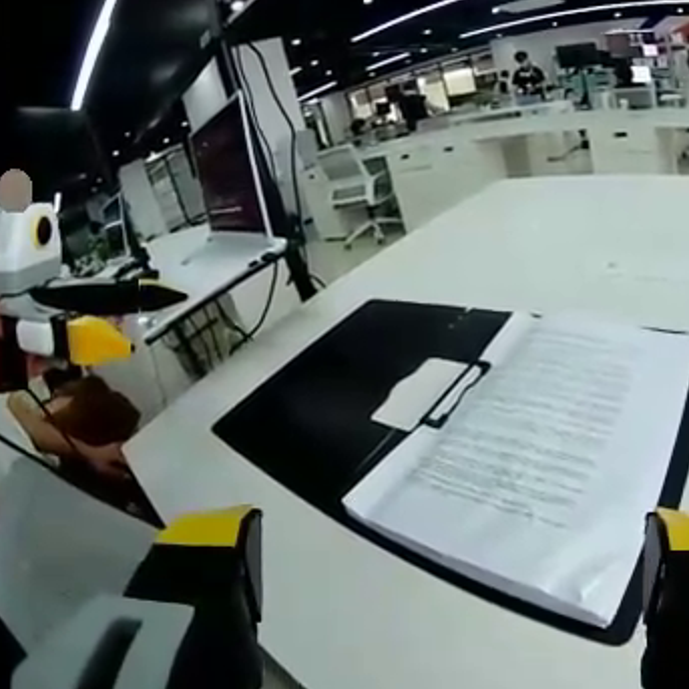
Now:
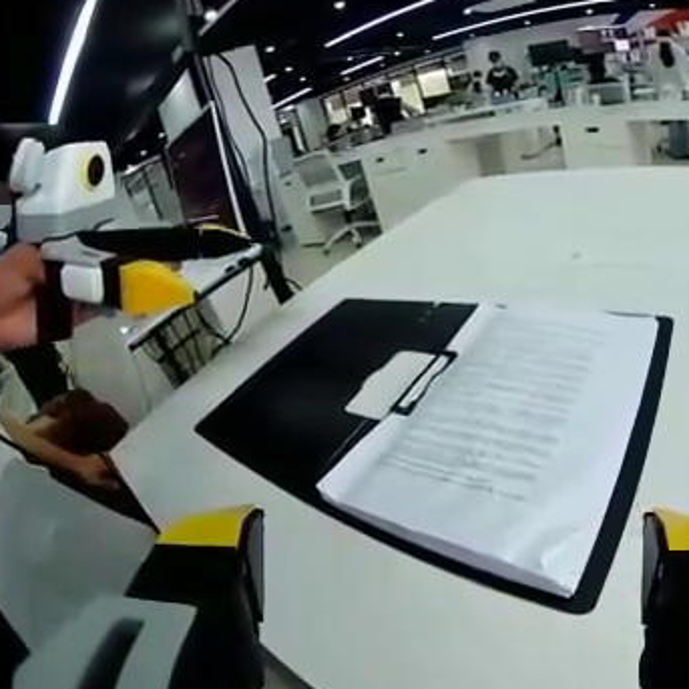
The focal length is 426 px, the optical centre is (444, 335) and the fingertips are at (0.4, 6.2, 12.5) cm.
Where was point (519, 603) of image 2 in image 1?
[552, 632]
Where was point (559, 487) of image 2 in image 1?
[598, 514]
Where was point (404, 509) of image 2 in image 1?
[436, 530]
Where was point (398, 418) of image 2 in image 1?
[429, 431]
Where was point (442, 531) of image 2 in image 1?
[477, 556]
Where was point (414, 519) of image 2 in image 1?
[447, 542]
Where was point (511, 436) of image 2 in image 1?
[549, 457]
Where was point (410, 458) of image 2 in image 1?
[442, 476]
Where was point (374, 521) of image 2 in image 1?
[404, 542]
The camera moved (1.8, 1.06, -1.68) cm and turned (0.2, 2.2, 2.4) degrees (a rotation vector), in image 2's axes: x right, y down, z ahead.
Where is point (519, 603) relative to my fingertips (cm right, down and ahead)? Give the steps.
Match in image 1: (552, 632)
Lens distortion: too large to triangulate
Estimated depth ~ 21.6 cm
Right of the camera ~ 4.5 cm
Down from the camera ~ 16.1 cm
Offset = (right, down, depth) - fingertips = (4.5, 16.1, 21.6) - (0.4, 6.2, 12.5) = (4.1, 9.9, 9.1) cm
Between the fingers? no
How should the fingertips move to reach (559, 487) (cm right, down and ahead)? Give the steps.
Match in image 1: (598, 514)
Lens distortion: too large to triangulate
Estimated depth ~ 26.7 cm
Right of the camera ~ 7.7 cm
Down from the camera ~ 10.3 cm
Offset = (right, down, depth) - fingertips = (7.7, 10.3, 26.7) - (0.4, 6.2, 12.5) = (7.3, 4.1, 14.2) cm
Between the fingers? no
